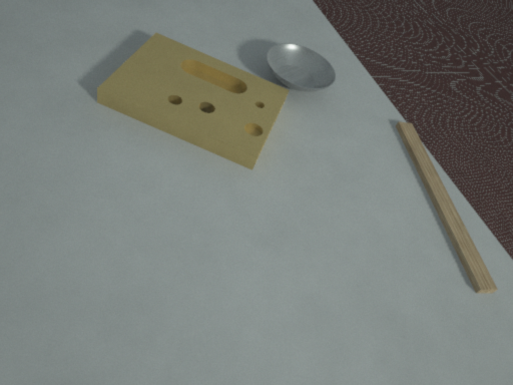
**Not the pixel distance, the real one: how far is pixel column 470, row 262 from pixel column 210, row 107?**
29 cm

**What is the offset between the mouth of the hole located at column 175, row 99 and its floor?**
1 cm

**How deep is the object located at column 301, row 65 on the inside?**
2 cm

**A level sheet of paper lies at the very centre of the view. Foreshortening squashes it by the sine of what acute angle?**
47°

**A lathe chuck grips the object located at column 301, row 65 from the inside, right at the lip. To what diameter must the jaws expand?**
8 cm

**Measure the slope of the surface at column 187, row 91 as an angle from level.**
0°

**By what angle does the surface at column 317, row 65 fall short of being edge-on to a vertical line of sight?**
46°

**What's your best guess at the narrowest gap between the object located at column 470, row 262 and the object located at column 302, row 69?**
9 cm

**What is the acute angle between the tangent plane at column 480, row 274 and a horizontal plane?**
1°

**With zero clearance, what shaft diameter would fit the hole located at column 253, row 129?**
2 cm

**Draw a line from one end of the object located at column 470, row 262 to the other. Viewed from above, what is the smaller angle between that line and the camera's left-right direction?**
82°

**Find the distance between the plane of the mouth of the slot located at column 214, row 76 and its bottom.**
1 cm

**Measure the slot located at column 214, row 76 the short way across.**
3 cm

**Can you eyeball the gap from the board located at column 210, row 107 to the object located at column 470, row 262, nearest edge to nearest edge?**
14 cm

